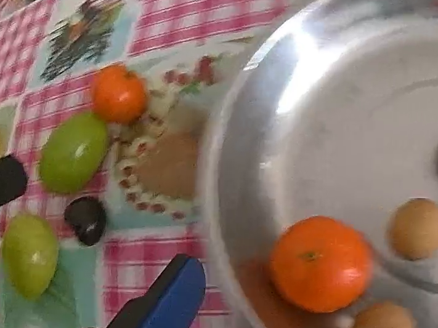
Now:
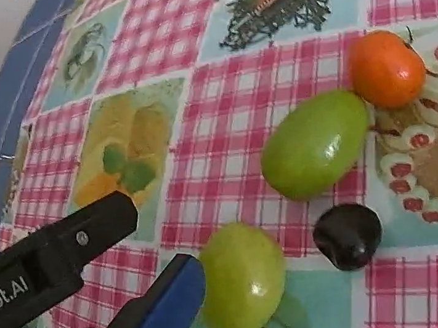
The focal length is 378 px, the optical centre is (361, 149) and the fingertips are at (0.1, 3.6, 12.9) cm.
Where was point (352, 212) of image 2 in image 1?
[84, 204]
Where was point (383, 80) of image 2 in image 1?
[104, 104]
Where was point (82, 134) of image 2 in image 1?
out of view
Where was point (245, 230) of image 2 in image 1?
[28, 217]
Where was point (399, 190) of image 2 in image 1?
[124, 186]
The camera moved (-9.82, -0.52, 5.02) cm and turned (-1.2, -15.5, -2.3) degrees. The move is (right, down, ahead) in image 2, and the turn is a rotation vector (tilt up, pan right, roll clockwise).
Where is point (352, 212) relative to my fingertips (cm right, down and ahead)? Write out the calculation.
Match in image 1: (84, 204)
Lens distortion: too large to triangulate
Estimated depth ≈ 14.9 cm
Right of the camera = (x - centre x) · depth / focal length = (352 - 361) · 14.9 / 378 = -0.4 cm
Down from the camera = (y - centre y) · depth / focal length = (212 - 149) · 14.9 / 378 = 2.5 cm
From the fingertips = (right, down, depth) - fingertips = (-0.4, 2.5, 14.9) - (0.1, 3.6, 12.9) = (-0.5, -1.1, 2.0) cm
Between the fingers? no
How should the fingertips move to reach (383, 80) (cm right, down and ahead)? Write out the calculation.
Match in image 1: (104, 104)
Lens distortion: too large to triangulate
Estimated depth ≈ 15.7 cm
Right of the camera = (x - centre x) · depth / focal length = (383 - 361) · 15.7 / 378 = 0.9 cm
Down from the camera = (y - centre y) · depth / focal length = (80 - 149) · 15.7 / 378 = -2.9 cm
From the fingertips = (right, down, depth) - fingertips = (0.9, -2.9, 15.7) - (0.1, 3.6, 12.9) = (0.8, -6.5, 2.8) cm
Between the fingers? no
